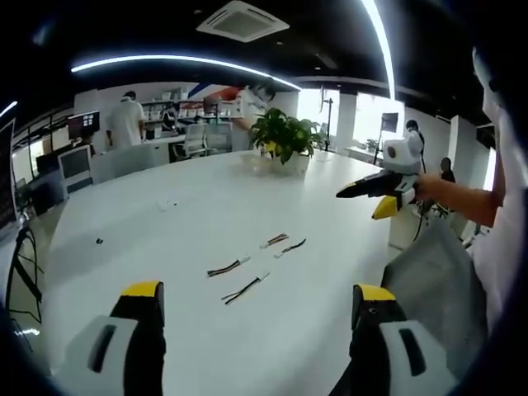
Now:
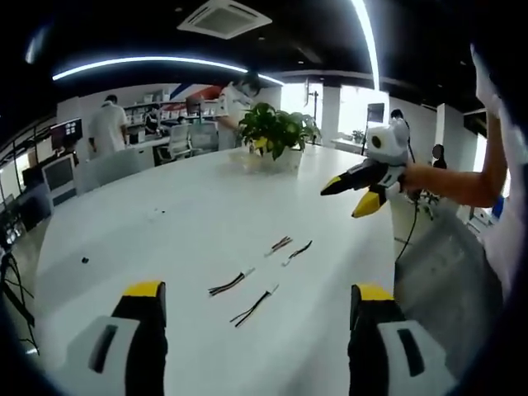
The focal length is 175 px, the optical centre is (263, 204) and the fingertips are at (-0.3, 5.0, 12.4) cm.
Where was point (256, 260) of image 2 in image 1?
[252, 250]
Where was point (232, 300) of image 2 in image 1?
[225, 282]
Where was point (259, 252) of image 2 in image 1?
[255, 244]
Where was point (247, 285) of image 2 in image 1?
[240, 270]
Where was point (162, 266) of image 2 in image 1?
[167, 251]
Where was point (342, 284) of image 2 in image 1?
[330, 279]
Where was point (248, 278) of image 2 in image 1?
[243, 265]
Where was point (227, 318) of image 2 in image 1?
[219, 296]
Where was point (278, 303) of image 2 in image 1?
[268, 289]
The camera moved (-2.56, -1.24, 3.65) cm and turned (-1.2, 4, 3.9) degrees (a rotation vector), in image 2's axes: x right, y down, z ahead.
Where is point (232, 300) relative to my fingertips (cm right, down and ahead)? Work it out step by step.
Same point in image 1: (225, 282)
Lens distortion: too large to triangulate
Estimated depth ≈ 23.0 cm
Right of the camera ≈ -4.7 cm
Down from the camera ≈ 14.5 cm
From the fingertips = (right, down, depth) − fingertips = (-4.7, 14.5, 23.0) − (-0.3, 5.0, 12.4) = (-4.4, 9.5, 10.6) cm
Would closing now pinch that exact spot? no
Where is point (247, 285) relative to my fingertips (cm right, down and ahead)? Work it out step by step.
Same point in image 1: (240, 270)
Lens distortion: too large to triangulate
Estimated depth ≈ 25.9 cm
Right of the camera ≈ -2.7 cm
Down from the camera ≈ 13.0 cm
From the fingertips = (right, down, depth) − fingertips = (-2.7, 13.0, 25.9) − (-0.3, 5.0, 12.4) = (-2.4, 8.0, 13.5) cm
Would closing now pinch that exact spot? no
